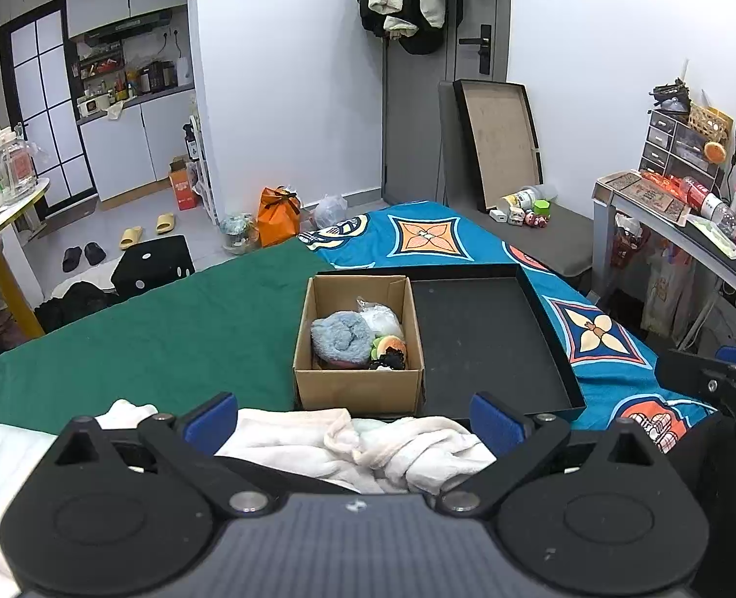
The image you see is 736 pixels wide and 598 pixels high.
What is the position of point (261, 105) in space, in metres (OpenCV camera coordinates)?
(-0.463, -0.862, 1.402)

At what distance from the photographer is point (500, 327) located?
58.8 centimetres

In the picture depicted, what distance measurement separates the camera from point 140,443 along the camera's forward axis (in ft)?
0.24

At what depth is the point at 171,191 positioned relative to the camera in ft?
7.31

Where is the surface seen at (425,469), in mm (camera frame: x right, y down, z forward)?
(58, 165, 322)

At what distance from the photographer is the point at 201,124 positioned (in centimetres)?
139.7

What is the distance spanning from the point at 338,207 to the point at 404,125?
53.7cm

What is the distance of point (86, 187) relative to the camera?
2.27 meters

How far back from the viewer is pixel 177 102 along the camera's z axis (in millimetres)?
2017

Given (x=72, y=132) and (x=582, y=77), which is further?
(x=72, y=132)

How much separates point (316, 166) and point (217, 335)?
1344mm

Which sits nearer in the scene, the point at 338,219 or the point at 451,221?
the point at 451,221

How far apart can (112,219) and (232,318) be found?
2.10m

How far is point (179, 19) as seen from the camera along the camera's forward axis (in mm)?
1931

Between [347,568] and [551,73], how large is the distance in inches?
51.69

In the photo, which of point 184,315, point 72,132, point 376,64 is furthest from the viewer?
point 72,132

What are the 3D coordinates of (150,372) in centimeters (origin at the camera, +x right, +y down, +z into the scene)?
(-36.3, 12.1, 52.0)

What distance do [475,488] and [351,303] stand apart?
19.96 inches

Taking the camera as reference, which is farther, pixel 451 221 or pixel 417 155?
pixel 417 155

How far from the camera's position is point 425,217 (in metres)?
0.90

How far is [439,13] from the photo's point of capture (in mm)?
1036

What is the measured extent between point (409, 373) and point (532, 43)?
1186 millimetres

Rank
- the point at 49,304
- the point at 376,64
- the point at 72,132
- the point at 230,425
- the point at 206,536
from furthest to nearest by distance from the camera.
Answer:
the point at 72,132
the point at 376,64
the point at 49,304
the point at 230,425
the point at 206,536
